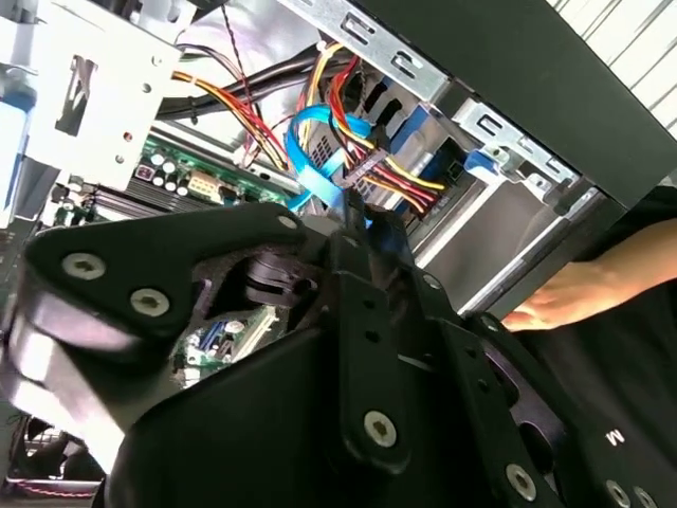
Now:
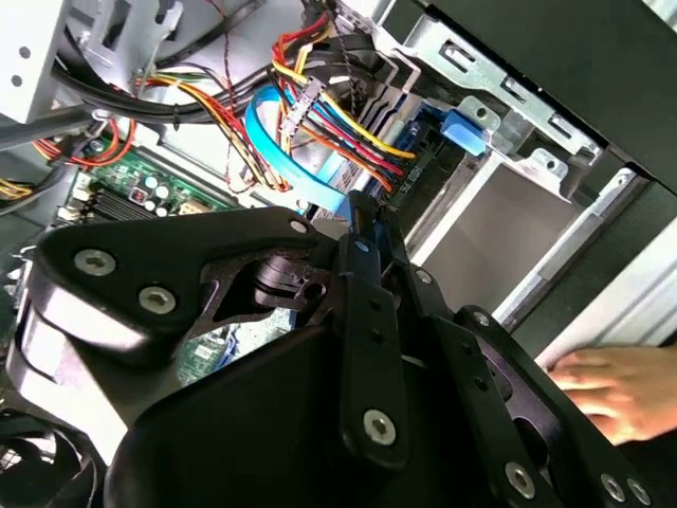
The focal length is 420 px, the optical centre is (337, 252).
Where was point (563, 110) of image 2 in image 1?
[557, 157]
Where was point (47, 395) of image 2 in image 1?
on the gripper
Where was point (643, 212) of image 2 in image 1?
[599, 218]
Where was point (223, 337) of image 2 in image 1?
hidden
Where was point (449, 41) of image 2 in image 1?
[485, 115]
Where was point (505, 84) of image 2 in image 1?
[520, 141]
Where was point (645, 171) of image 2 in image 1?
[605, 192]
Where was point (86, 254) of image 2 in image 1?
on the gripper
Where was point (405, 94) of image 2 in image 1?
[421, 107]
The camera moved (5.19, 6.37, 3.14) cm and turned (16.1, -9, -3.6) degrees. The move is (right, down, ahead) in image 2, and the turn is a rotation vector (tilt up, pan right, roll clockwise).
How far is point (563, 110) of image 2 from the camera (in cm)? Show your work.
In image 1: (557, 157)
Lens distortion: small
Without the rotation = (557, 157) rotated by (-16.1, 9, 3.6) degrees = (646, 291)
Shift in y = 291 - 110 = 181 px
Pixels from centre = 291 - 252 = 39 px
Depth = (focal length * move down - pixels from centre * move ahead) / shift = (420 * 6.37 - 39 * 3.14) / 181 = (2675.4 - 122.46) / 181 = 2552.94 / 181 = 14.1 cm
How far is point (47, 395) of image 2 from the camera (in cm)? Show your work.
In image 1: it moves with the camera, so can't triangulate
Estimated depth ≈ 7.5 cm
